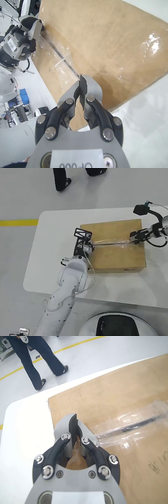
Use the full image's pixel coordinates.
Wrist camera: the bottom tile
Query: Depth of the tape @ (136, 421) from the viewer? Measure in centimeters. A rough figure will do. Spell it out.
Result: Thirteen centimetres
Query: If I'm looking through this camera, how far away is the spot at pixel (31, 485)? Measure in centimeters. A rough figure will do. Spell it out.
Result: Twenty-five centimetres
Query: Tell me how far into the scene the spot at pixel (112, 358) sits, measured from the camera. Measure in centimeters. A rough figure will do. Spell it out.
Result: One hundred twenty-nine centimetres
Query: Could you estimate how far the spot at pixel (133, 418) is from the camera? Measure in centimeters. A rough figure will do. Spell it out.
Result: Thirteen centimetres
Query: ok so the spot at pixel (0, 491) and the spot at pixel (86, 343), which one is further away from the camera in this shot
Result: The spot at pixel (86, 343)
